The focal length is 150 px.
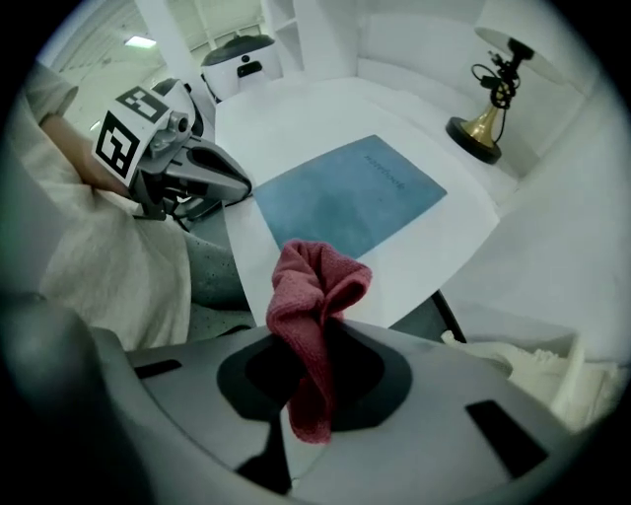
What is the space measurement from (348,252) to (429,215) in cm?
11.3

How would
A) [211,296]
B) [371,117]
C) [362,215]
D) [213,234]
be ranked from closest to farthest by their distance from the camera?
[362,215] → [371,117] → [211,296] → [213,234]

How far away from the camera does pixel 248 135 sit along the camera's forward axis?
249 mm

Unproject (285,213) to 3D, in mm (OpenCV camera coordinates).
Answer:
(-39, -41, 165)

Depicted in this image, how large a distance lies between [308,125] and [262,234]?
23.9 centimetres

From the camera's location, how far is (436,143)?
0.201 metres

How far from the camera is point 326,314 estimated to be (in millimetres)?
98

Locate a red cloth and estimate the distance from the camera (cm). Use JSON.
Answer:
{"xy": [314, 297], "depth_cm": 8.9}

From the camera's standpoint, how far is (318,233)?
5.96 inches

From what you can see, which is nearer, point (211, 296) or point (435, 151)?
point (435, 151)

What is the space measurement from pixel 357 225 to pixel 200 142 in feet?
0.761

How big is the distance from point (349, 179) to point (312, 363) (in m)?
0.187

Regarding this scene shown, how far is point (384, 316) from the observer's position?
0.126 meters

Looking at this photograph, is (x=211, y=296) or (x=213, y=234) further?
(x=213, y=234)

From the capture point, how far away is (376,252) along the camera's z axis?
14.4cm

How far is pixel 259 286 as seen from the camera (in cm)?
14.4

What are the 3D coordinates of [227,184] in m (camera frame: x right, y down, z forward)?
(-0.112, -0.078, 0.155)

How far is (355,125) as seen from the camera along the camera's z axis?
229mm
